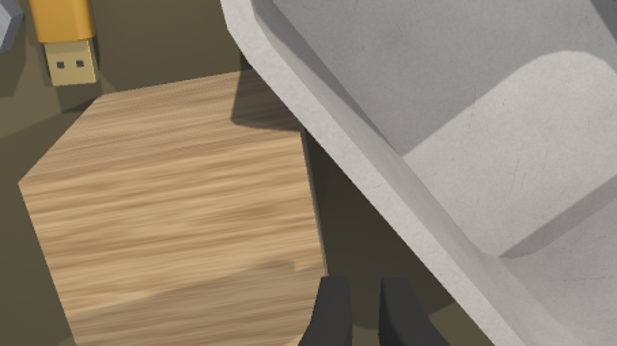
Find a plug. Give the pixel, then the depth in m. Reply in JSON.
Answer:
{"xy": [61, 11], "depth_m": 0.179}

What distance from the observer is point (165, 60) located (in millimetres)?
195

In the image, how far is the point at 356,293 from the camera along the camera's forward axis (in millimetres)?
225

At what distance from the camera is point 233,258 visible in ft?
0.47

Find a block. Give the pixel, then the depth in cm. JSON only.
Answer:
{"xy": [181, 228], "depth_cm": 14.0}

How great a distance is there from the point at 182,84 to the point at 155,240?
0.213 feet

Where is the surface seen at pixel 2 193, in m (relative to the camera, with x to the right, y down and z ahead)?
(-0.093, 0.006, 0.207)

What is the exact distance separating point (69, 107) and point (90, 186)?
0.235ft

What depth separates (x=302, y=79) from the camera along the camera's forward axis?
132mm

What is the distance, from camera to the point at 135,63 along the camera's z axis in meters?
0.20

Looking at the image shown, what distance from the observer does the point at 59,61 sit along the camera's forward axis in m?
0.19

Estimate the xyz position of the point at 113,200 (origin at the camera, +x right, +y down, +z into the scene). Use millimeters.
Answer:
(-39, 5, 137)

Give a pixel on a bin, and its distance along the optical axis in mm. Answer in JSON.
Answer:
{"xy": [530, 135], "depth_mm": 205}

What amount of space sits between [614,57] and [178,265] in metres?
0.14

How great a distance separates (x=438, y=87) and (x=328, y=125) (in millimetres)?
75

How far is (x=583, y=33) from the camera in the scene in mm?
194

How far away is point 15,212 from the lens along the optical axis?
0.687 ft
